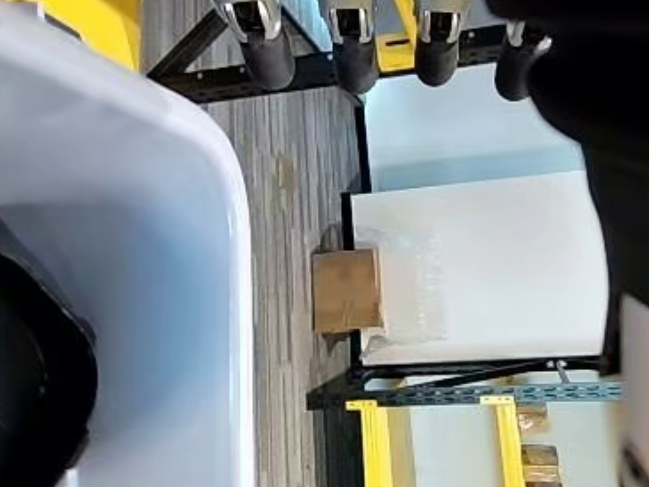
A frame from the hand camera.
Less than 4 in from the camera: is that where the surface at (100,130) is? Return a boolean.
false
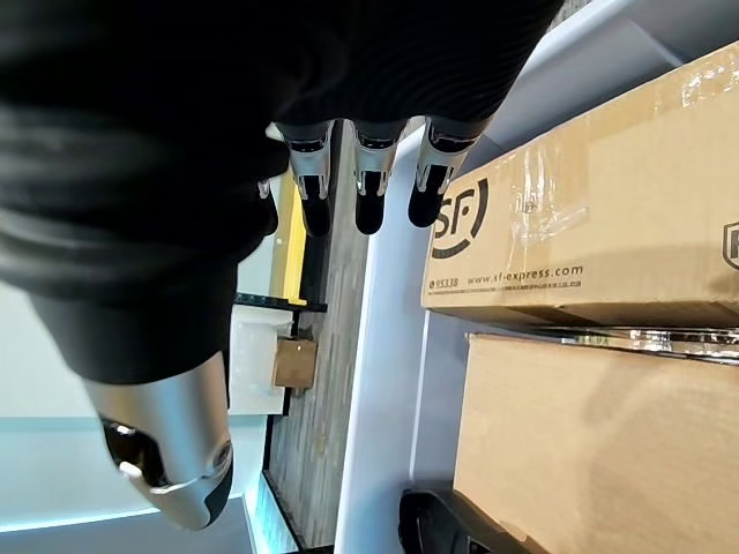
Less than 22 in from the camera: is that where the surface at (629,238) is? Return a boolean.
true
